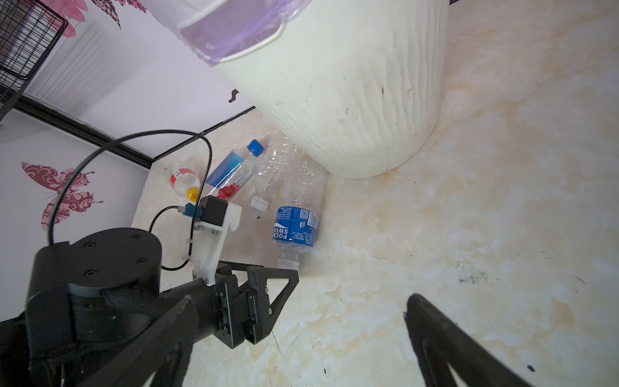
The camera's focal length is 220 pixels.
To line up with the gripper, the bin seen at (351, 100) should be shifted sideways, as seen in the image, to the left.
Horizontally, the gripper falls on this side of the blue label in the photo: right
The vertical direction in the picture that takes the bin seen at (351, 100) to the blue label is down.
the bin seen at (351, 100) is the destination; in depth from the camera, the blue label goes closer
